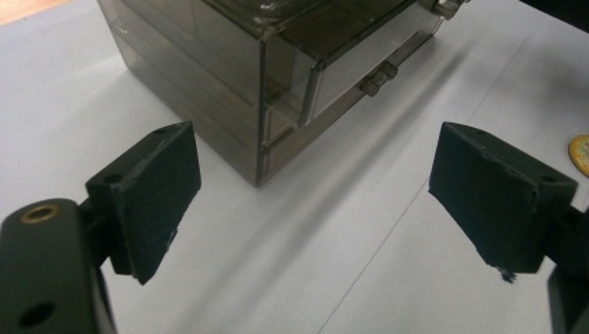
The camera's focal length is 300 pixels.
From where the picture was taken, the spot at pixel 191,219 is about 17 cm away.
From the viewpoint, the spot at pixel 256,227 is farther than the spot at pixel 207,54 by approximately 5 cm.
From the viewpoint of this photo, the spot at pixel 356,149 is 20 cm away.
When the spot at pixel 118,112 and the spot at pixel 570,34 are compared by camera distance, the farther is the spot at pixel 570,34.
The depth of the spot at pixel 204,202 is 17 cm.
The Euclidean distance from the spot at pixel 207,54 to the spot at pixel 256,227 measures 9 cm.
